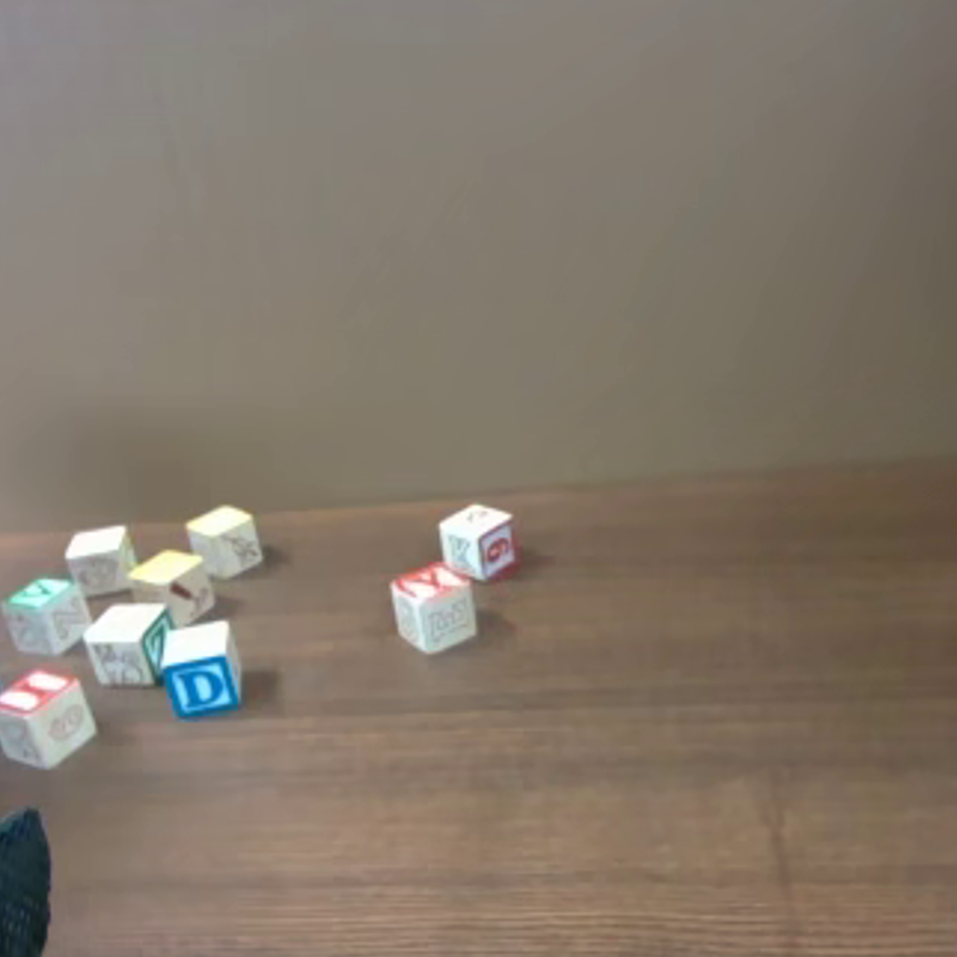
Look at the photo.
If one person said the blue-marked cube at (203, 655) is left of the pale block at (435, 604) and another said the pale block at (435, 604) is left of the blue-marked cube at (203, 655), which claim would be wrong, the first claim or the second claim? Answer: the second claim
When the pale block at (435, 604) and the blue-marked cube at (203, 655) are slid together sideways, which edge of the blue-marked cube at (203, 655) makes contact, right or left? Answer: right
